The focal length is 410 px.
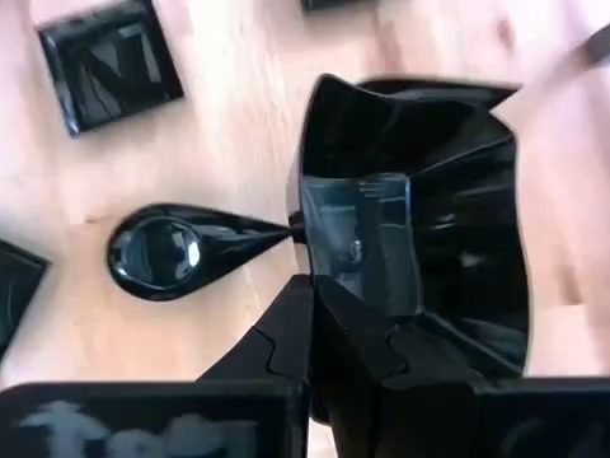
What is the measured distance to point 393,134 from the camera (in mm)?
167

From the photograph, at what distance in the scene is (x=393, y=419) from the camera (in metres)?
0.058

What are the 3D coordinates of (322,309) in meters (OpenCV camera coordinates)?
(0.003, 0.017, 0.089)

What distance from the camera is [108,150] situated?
0.218 m

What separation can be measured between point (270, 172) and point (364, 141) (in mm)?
73

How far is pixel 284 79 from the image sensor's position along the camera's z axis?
0.228 metres

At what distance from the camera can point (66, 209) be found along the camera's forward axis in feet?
0.704

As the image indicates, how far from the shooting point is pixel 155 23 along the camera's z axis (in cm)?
21.7

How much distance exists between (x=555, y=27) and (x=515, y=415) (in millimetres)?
273

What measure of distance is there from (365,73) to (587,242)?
0.501 feet

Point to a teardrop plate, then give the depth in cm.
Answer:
(176, 252), 20.7 cm

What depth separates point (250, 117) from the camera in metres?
0.225

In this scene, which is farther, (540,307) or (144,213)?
(540,307)

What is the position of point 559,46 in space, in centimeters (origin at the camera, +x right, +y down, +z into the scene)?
(14.4, -10.3, 24.0)

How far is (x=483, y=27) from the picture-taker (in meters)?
0.238

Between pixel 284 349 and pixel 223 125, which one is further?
pixel 223 125

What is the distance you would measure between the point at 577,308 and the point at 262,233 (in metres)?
0.174
